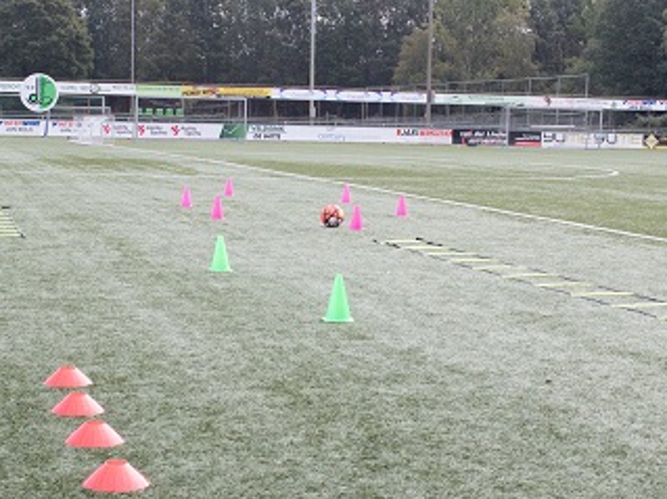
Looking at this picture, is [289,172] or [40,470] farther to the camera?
[289,172]

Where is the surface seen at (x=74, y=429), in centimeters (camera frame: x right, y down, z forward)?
(-122, 85, 568)

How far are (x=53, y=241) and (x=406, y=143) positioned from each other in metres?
56.5

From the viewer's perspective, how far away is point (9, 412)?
5.98 m

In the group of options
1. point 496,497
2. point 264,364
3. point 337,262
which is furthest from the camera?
point 337,262

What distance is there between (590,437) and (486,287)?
520 cm

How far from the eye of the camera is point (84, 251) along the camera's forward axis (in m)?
12.8

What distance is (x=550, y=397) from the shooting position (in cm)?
640

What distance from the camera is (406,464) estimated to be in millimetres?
5136

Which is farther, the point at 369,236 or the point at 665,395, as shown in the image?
the point at 369,236

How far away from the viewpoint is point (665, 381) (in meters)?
6.84

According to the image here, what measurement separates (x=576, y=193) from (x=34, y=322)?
18.2 metres

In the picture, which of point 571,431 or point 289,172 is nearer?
point 571,431

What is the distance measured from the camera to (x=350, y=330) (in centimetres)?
841

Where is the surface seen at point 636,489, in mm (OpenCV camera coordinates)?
(1225, 971, 4792)

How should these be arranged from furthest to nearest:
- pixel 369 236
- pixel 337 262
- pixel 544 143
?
pixel 544 143 > pixel 369 236 > pixel 337 262

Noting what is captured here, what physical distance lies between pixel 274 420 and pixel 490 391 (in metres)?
1.35

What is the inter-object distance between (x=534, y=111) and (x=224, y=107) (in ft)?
64.2

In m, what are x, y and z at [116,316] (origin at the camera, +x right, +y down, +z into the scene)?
(-1.59, 0.49, 8.83)

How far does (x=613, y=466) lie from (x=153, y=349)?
3.48 meters

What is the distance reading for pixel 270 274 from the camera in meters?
11.3

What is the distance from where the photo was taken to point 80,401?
5.89 m

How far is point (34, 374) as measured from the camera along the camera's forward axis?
270 inches
